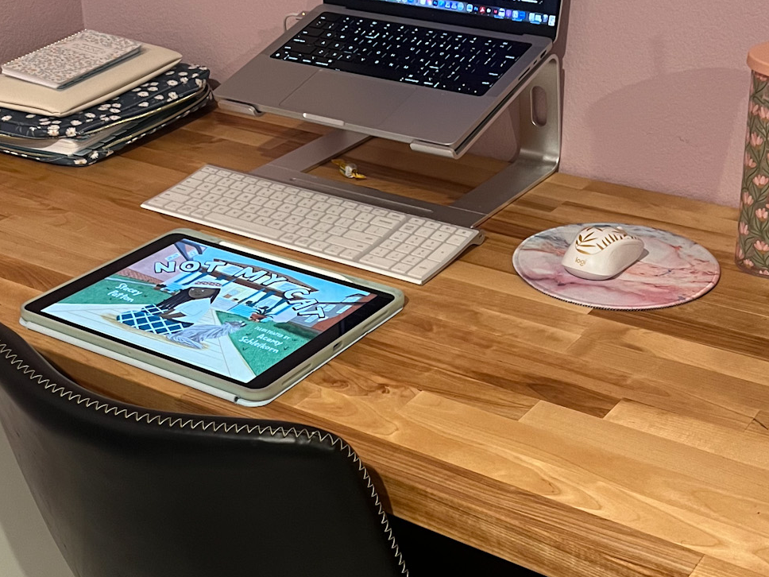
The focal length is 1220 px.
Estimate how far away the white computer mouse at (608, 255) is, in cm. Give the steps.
Edge pixels: (563, 254), (645, 254)
Real span ≈ 8.4 cm
Span in pixels = 645 - 563 = 82 px
Distance from the camera = focal length · real span / span in pixels = 1220 · 8.4 / 82 = 125.0 cm
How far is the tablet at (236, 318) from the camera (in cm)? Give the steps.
Edge pixels: (22, 323), (402, 294)
Real span ≈ 37.1 cm
Span in pixels = √((402 - 22)² + (323 - 294)²) = 381 px
Distance from the camera = focal length · real span / span in pixels = 1220 · 37.1 / 381 = 118.8 cm
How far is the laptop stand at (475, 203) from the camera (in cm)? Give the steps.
Edge pixels: (255, 172), (561, 70)
Real span ≈ 40.0 cm
Span in pixels = √((561 - 255)² + (172 - 70)²) = 323 px
Distance from the camera = focal length · real span / span in pixels = 1220 · 40.0 / 323 = 151.1 cm
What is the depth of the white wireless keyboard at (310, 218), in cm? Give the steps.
Edge pixels: (168, 188), (453, 259)
Real span ≈ 33.1 cm
Span in pixels = √((453 - 168)² + (259 - 188)²) = 294 px
Distance from the camera = focal length · real span / span in pixels = 1220 · 33.1 / 294 = 137.4 cm
